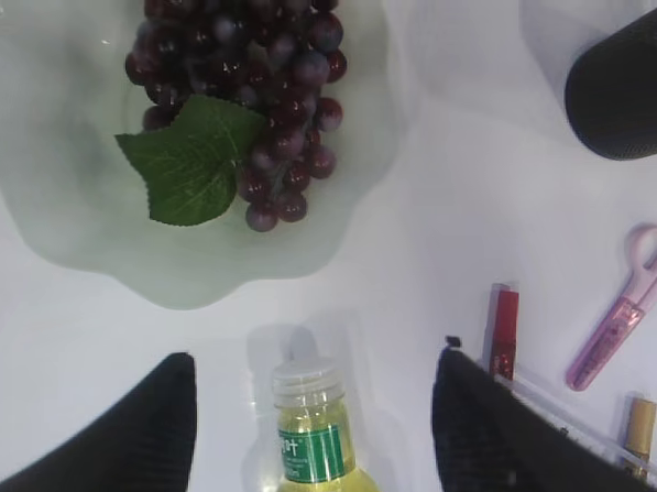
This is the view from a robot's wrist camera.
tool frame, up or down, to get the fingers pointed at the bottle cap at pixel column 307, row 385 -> To aim directly at the bottle cap at pixel column 307, row 385, the end effector must shift, in its own frame, down.
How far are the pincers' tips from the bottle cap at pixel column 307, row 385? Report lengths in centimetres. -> About 18.9 centimetres from the bottle cap at pixel column 307, row 385.
